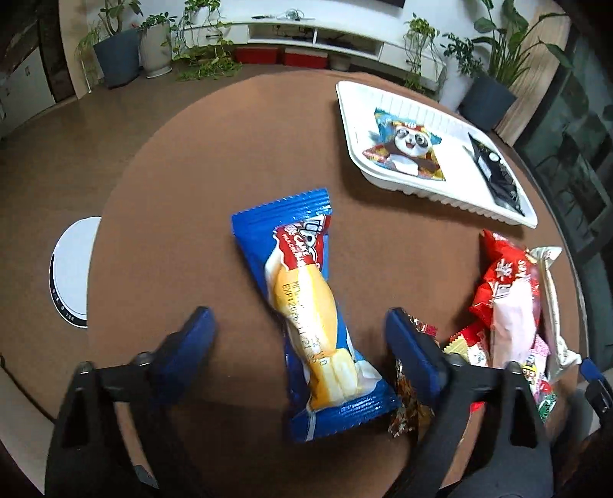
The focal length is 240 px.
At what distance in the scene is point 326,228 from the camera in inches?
6.62

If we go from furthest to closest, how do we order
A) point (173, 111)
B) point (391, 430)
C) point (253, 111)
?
point (173, 111) → point (253, 111) → point (391, 430)

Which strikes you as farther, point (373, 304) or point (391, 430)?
point (373, 304)

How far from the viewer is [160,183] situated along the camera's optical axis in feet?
0.723

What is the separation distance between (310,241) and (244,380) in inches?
4.22

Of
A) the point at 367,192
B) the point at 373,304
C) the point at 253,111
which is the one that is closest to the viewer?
the point at 373,304

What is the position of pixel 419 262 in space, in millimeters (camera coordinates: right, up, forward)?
(114, -16, 204)

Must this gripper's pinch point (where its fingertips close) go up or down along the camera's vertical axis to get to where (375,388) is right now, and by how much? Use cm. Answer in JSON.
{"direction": "down", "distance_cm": 5.1}

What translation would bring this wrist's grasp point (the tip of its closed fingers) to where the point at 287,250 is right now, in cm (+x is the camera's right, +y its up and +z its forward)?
(-0.8, 3.2, 2.4)

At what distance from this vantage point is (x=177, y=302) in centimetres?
16.3

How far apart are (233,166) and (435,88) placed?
88.18 inches

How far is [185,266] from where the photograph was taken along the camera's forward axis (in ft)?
0.587

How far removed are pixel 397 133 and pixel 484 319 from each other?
211 millimetres

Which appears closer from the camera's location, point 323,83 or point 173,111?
point 323,83

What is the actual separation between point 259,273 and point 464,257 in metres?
0.216

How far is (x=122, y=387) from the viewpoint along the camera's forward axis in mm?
51

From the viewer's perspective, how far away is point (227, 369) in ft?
0.472

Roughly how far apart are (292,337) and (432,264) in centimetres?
15.4

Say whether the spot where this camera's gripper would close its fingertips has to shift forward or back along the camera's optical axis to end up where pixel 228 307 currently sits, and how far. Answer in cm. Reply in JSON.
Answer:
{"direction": "forward", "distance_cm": 3.5}

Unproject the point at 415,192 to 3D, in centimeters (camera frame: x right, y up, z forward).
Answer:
(12.0, 5.5, 22.1)

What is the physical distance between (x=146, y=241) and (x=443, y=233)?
30.2cm

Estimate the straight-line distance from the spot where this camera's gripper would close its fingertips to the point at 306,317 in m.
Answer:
0.009

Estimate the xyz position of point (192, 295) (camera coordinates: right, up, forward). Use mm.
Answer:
(-82, -38, 168)

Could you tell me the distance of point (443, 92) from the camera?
1.488 metres

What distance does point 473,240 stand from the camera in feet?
0.751

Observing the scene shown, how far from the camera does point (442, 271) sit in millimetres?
203

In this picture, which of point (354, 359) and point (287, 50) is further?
point (287, 50)
